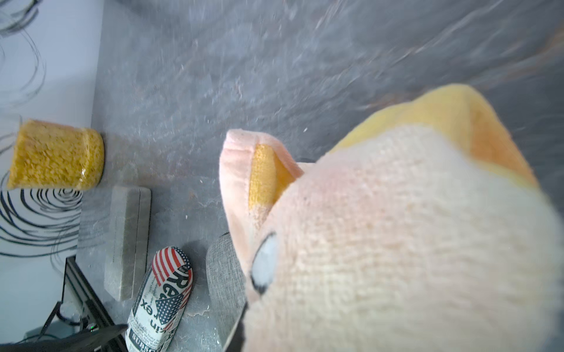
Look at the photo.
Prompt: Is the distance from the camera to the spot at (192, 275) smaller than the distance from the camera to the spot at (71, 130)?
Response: Yes.

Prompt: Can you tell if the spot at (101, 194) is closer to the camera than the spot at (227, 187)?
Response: No.

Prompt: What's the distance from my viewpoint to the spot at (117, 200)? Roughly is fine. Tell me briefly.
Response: 312 mm or so.

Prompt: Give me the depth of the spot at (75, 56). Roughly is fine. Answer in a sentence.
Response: I'd say 525 mm.

